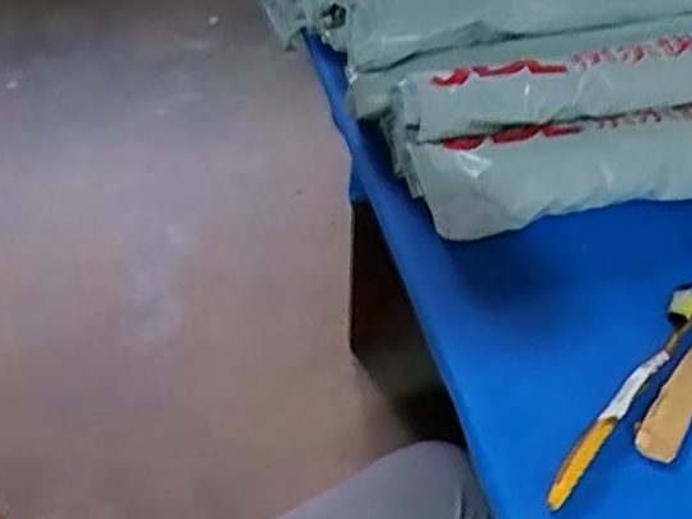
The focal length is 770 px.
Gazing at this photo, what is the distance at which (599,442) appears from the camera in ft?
1.418

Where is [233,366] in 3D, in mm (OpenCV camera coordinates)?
(-180, 172, 1237)

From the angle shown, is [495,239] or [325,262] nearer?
[495,239]

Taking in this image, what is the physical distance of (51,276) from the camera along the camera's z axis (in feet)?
5.055

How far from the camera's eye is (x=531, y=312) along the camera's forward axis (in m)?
0.506

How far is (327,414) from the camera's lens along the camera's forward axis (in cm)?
118.7

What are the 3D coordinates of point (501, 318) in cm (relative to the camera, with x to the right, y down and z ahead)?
(10.2, 3.9, 50.6)

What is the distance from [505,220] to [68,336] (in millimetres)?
1082

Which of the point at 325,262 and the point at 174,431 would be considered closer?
the point at 174,431

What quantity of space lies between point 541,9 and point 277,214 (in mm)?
963

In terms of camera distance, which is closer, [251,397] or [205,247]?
[251,397]

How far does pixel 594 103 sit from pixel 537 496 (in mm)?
287

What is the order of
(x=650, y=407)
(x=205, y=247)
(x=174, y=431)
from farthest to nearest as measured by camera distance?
(x=205, y=247)
(x=174, y=431)
(x=650, y=407)

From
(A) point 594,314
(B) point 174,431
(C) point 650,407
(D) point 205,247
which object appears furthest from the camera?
(D) point 205,247

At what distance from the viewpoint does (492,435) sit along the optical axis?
0.434 meters

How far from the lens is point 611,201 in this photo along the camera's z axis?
0.549 m

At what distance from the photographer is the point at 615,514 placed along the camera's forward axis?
0.412 metres

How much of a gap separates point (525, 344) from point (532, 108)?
168mm

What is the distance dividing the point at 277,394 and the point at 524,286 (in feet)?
2.437

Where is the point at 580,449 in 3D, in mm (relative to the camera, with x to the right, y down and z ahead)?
(131, 106, 428)

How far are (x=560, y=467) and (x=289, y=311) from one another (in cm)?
88.7

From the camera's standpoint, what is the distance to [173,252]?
1.508m

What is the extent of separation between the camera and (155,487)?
3.638 feet
